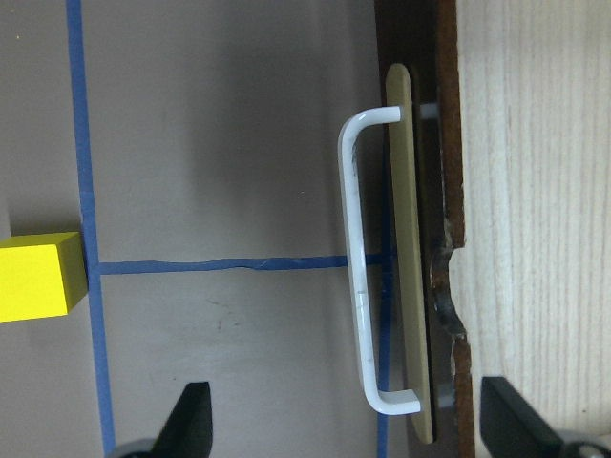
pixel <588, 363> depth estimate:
0.301 m
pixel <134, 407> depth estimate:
0.376 m
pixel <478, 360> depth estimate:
0.290 m
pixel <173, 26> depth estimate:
0.332 m
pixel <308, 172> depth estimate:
0.367 m
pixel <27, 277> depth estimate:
0.300 m
